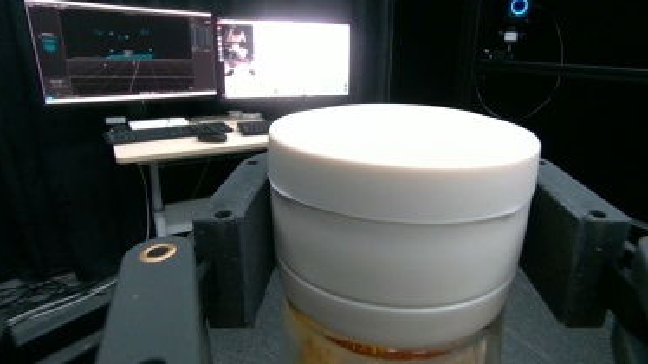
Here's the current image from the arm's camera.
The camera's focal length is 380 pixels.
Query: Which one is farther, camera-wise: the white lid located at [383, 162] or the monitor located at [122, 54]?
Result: The monitor lies farther out.
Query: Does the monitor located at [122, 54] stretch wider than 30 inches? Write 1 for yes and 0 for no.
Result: 0
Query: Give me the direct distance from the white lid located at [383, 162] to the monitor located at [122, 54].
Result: About 1.780 meters, straight-line.
